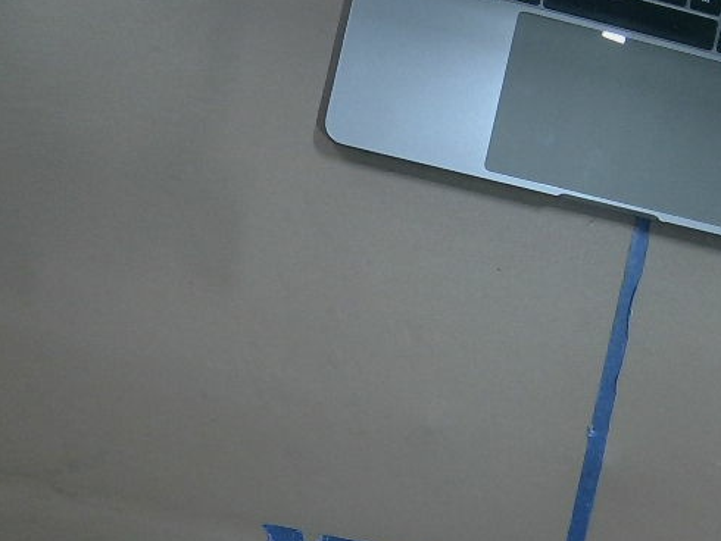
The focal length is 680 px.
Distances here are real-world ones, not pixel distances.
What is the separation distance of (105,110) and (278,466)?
0.202m

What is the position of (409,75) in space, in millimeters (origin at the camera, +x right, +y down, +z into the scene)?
(25, -101, 357)

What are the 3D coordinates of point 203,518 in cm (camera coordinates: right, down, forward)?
(-7.9, 12.5, 34.1)

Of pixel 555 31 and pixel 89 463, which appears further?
pixel 555 31

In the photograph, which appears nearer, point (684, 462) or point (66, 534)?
point (66, 534)

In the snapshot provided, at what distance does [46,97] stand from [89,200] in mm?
57

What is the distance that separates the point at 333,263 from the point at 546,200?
0.384 feet

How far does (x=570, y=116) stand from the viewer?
1.199 feet

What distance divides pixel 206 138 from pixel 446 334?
0.523ft

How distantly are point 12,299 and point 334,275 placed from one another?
0.162 metres

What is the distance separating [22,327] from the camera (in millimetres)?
335

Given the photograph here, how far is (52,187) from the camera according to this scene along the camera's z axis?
1.112 ft

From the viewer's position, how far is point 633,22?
37.0 centimetres

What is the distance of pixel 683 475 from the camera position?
1.206ft

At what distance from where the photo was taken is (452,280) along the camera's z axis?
0.359 m

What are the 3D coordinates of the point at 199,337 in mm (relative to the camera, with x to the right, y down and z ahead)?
(-82, 34, 344)

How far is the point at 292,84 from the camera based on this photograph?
0.354 meters

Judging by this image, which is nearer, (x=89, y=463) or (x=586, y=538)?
(x=89, y=463)

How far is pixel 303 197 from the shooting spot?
35.2cm

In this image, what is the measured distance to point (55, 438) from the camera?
33.4cm

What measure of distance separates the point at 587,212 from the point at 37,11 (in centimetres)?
30.2
